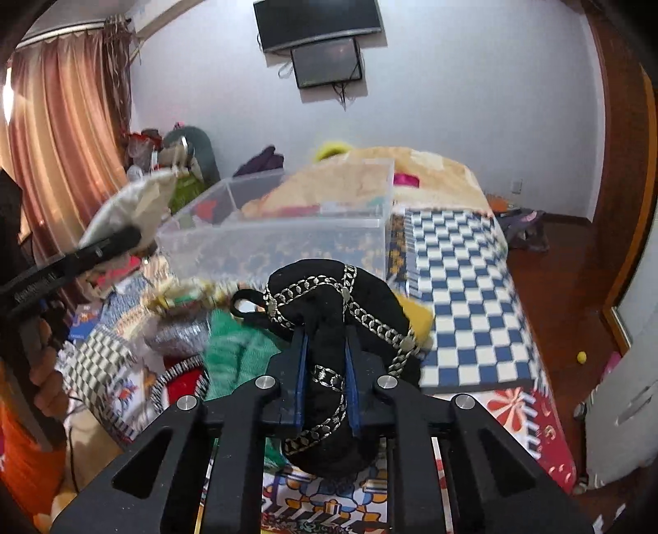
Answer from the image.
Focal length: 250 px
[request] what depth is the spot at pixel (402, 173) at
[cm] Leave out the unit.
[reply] 74.1
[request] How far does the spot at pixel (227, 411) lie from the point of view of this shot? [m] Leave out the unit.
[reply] 0.063
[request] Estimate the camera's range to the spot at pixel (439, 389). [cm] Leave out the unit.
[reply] 13.8
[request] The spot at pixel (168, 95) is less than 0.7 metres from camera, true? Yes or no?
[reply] No
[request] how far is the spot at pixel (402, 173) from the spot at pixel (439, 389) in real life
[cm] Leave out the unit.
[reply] 74.1
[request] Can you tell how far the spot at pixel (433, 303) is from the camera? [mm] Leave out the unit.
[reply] 193
